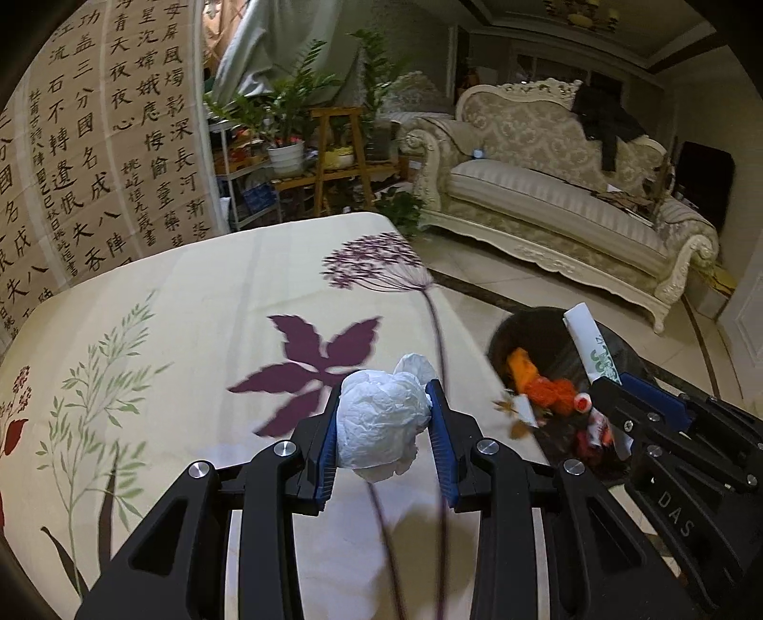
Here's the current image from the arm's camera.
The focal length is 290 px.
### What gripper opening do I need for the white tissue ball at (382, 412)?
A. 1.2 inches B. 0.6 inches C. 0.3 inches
A

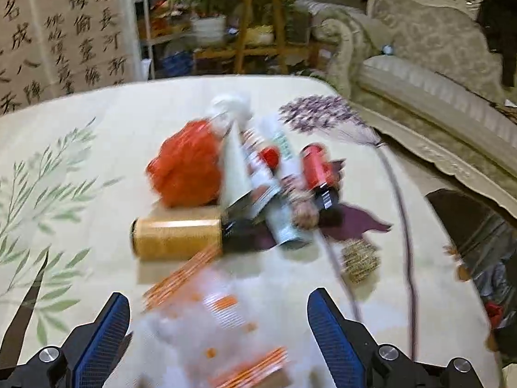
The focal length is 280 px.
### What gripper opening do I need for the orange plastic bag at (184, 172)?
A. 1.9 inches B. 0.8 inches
A

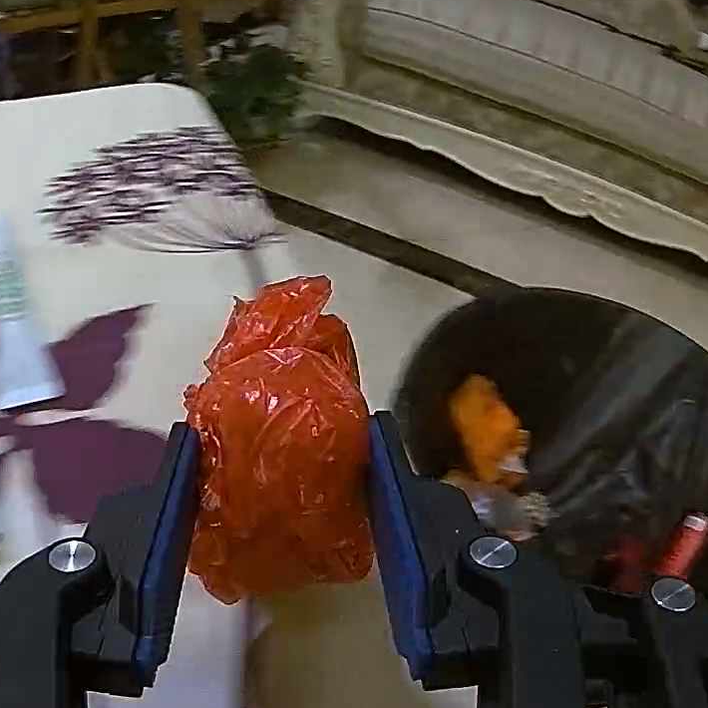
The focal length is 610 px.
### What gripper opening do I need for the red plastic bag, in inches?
1.2 inches.

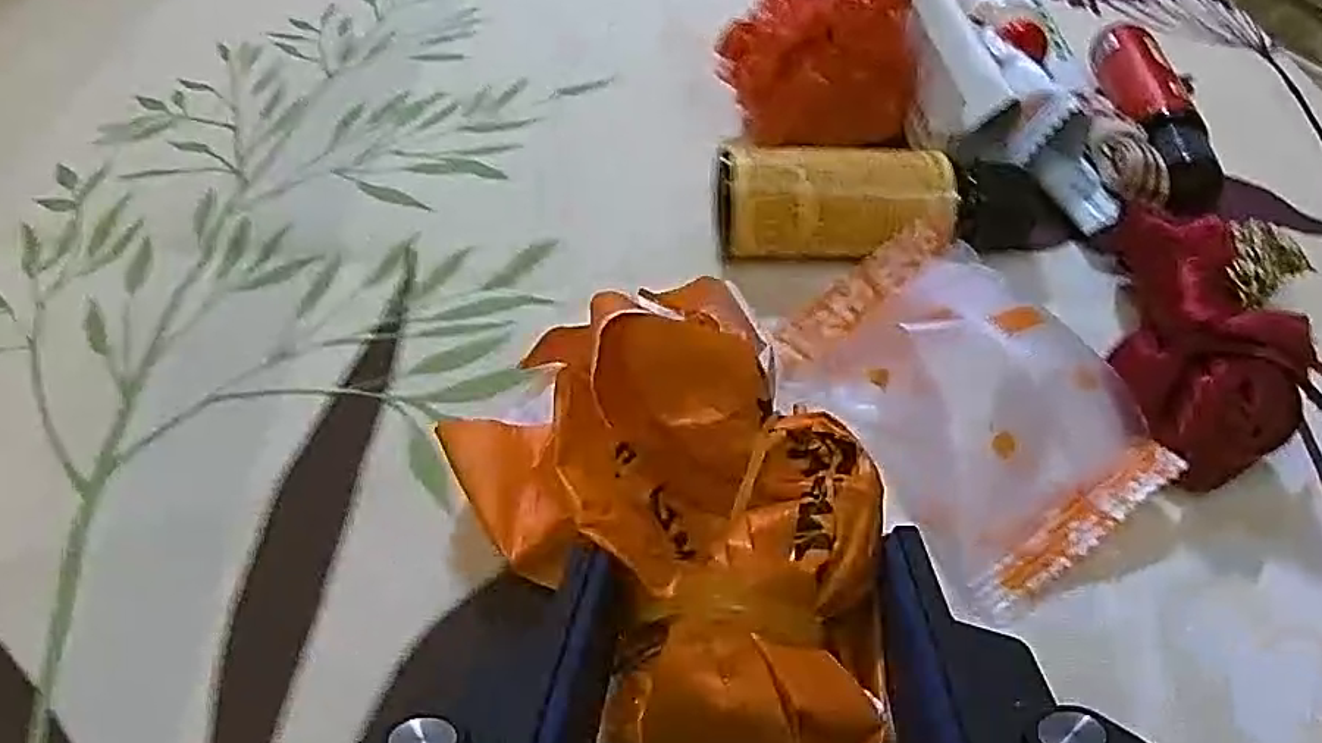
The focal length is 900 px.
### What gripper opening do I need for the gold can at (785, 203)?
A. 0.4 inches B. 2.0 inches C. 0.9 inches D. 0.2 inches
C

